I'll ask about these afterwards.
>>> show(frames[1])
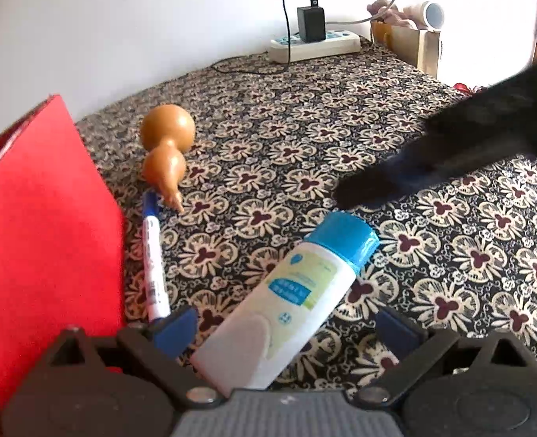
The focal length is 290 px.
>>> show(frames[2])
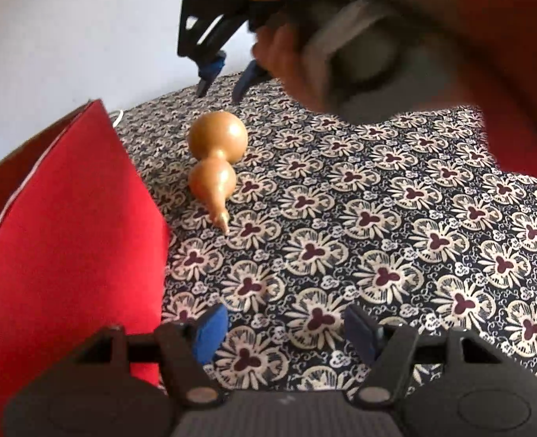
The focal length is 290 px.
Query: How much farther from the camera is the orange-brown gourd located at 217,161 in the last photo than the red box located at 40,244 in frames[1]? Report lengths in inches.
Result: 5.2
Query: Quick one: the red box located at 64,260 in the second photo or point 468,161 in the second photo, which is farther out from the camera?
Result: point 468,161 in the second photo
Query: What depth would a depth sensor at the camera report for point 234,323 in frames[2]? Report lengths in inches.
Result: 6.7
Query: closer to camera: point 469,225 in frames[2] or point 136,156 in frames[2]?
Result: point 469,225 in frames[2]
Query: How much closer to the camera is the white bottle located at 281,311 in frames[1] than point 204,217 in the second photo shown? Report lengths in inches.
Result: 4.8
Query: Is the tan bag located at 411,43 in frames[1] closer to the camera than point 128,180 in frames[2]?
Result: no
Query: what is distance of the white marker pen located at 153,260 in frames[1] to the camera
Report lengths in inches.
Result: 7.3
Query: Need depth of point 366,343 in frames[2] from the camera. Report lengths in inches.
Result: 4.0
